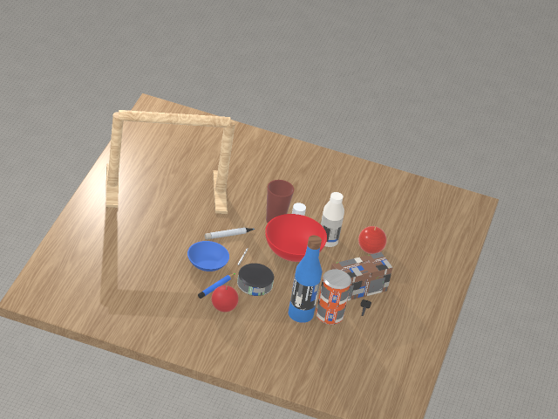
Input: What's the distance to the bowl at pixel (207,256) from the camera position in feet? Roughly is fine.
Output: 13
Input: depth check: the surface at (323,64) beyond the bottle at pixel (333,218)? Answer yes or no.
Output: Yes.
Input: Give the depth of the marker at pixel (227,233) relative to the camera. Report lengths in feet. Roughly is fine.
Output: 13
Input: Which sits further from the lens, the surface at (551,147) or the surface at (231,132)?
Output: surface at (551,147)
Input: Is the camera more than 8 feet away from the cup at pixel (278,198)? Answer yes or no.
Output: Yes.
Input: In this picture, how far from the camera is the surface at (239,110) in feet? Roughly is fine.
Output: 20
